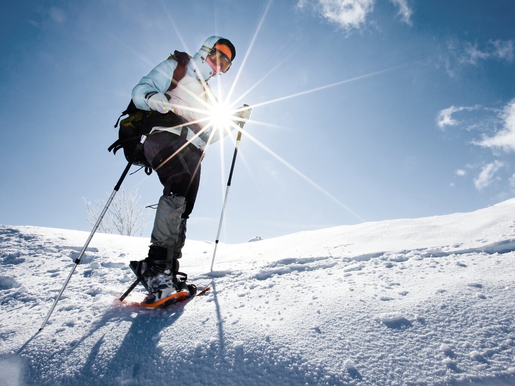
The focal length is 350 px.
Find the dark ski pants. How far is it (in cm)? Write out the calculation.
Pixel: (174, 195)
Endpoints: (168, 267), (174, 134)
Size in pixels = sqrt((174 - 168)^2 + (267 - 134)^2) = 133 px
Actual size ≈ 84.7 cm
Distance from the camera = focal length * actual size / size in pixels = 350 * 84.7 / 133 = 222.9 cm
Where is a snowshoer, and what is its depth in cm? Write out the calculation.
Pixel: (177, 152)
Endpoints: (157, 300), (207, 39)
Size in pixels = sqrt((207 - 157)^2 + (300 - 39)^2) = 266 px
Actual size ≈ 170.9 cm
Distance from the camera = focal length * actual size / size in pixels = 350 * 170.9 / 266 = 224.9 cm
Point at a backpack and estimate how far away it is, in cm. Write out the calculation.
Pixel: (146, 120)
Endpoints: (126, 158), (187, 54)
Size in pixels = sqrt((187 - 126)^2 + (158 - 54)^2) = 121 px
Actual size ≈ 80.0 cm
Distance from the camera = focal length * actual size / size in pixels = 350 * 80.0 / 121 = 231.4 cm
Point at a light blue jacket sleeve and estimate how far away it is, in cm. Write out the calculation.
Pixel: (153, 83)
Endpoints: (133, 104), (175, 60)
Size in pixels = sqrt((175 - 133)^2 + (104 - 60)^2) = 61 px
Actual size ≈ 38.9 cm
Distance from the camera = focal length * actual size / size in pixels = 350 * 38.9 / 61 = 223.2 cm
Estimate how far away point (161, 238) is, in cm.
209.1
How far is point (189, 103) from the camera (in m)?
2.379
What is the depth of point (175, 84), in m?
2.345
